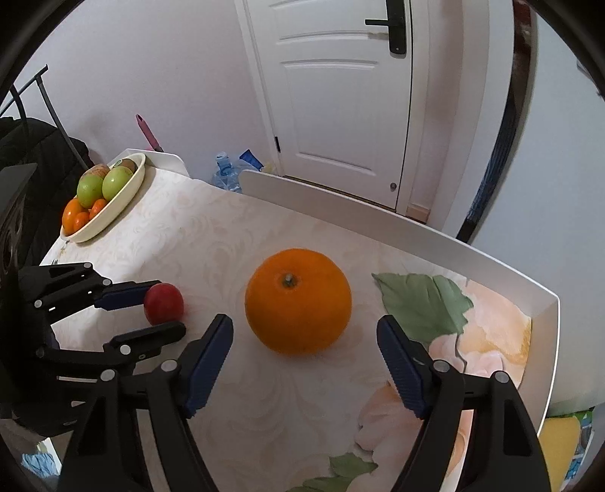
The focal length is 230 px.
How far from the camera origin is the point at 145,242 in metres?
0.206

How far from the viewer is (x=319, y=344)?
10.6cm

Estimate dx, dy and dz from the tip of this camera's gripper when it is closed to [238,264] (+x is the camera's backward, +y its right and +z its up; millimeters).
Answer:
(-43, -50, 32)

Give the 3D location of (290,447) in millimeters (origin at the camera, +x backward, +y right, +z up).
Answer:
(-95, -7, -103)

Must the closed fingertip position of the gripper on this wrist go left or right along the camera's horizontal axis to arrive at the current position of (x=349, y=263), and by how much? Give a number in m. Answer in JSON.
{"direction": "right", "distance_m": 0.030}

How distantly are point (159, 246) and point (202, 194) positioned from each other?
0.074 m

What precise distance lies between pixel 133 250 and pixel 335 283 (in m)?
0.220

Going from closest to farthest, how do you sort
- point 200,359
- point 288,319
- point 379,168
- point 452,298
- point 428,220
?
point 200,359
point 288,319
point 452,298
point 428,220
point 379,168

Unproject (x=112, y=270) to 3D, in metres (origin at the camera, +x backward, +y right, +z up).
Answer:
(-0.190, -0.208, -0.014)

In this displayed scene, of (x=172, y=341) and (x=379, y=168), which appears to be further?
(x=379, y=168)

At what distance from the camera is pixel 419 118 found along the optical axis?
72.9 cm

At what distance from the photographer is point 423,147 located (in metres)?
0.820

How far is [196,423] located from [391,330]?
12.7 centimetres

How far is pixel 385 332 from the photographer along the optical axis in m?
0.097

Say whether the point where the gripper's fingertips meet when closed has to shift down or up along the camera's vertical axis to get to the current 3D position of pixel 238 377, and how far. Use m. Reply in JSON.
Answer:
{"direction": "down", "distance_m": 0.035}

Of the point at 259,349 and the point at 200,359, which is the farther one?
the point at 259,349

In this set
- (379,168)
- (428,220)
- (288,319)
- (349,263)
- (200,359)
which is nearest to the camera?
(200,359)

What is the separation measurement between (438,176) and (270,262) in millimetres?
1057

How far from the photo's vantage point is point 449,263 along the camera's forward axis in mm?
126

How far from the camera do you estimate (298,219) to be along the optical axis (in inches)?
7.19

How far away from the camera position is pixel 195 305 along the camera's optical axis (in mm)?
156

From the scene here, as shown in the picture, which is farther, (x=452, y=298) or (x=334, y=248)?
(x=334, y=248)

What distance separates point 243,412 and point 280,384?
0.029 metres

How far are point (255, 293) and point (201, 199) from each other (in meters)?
0.165

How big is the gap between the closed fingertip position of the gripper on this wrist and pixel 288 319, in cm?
3.0

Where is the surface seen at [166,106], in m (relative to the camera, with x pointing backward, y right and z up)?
(-0.686, -0.571, 0.633)

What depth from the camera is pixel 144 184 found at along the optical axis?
0.286 meters
